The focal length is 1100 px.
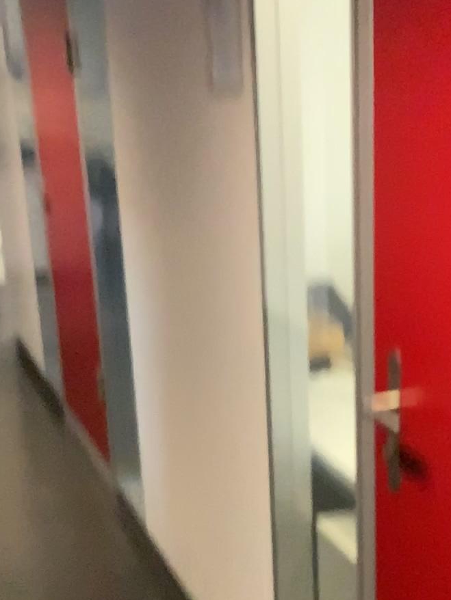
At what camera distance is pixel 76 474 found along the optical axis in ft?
13.6

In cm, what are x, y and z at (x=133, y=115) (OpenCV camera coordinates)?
(-22, -45, 283)

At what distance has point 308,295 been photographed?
2260 millimetres

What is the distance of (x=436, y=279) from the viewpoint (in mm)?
1515

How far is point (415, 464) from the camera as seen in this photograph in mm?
1650

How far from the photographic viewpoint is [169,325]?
9.38ft

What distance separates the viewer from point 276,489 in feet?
7.60

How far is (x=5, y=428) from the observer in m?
4.67

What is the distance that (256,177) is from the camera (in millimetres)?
2160

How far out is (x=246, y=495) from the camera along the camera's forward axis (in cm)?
245

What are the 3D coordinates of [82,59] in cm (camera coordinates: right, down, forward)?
(-48, -80, 388)
